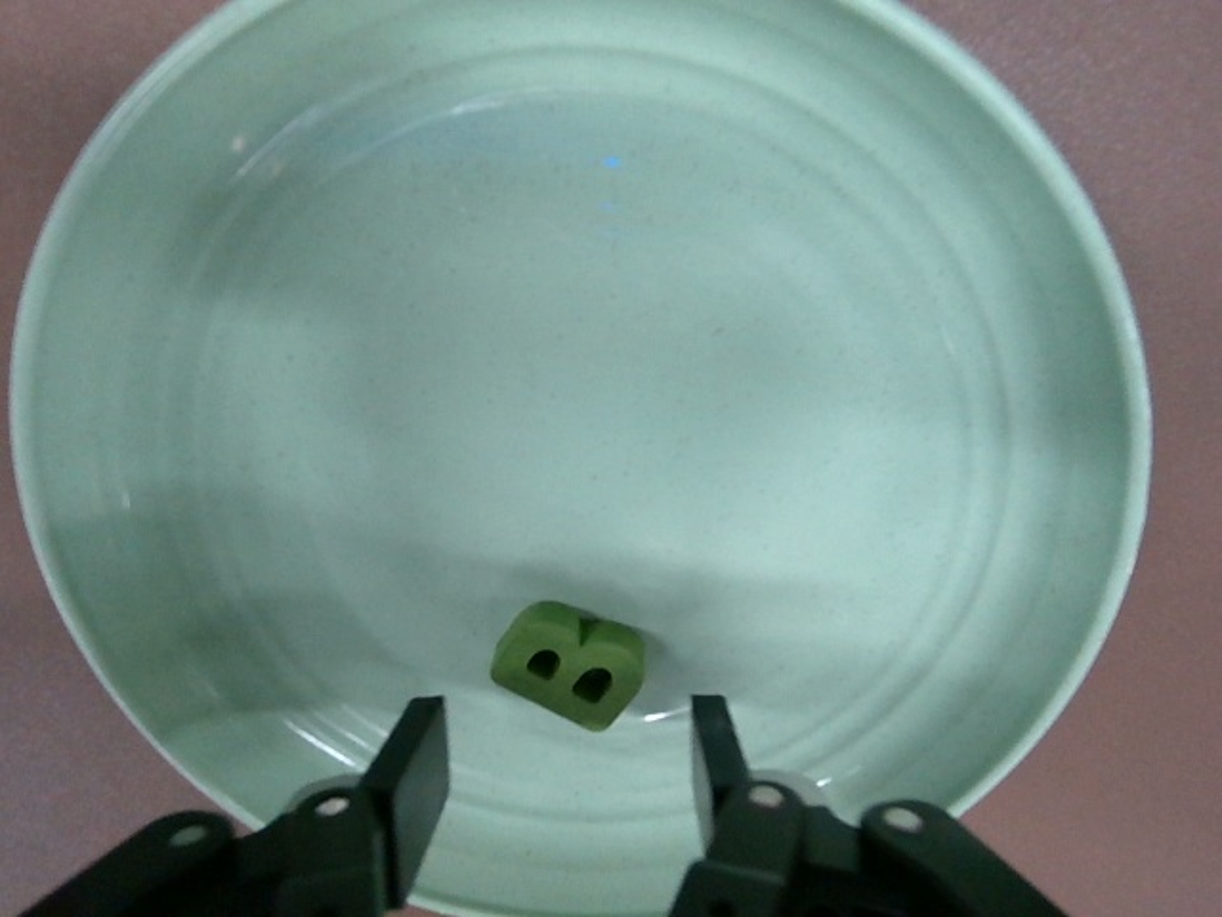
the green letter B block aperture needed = 2 centimetres
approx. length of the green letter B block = 3 centimetres
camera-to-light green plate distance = 14 centimetres
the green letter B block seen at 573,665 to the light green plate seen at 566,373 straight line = 6 centimetres
